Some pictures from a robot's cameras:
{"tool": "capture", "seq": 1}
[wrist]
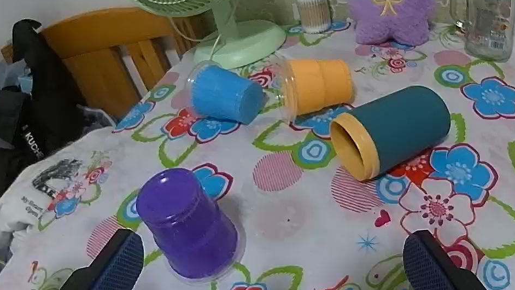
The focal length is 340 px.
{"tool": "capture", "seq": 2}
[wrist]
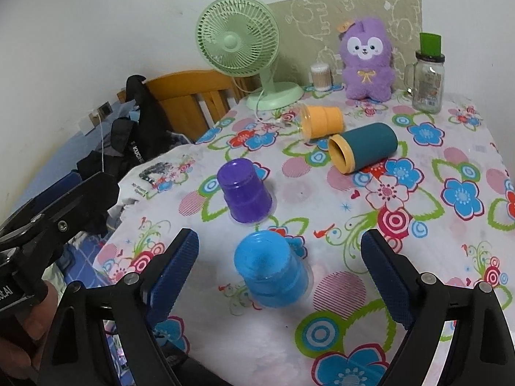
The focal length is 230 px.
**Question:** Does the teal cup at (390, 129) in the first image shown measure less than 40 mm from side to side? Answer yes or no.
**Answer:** no

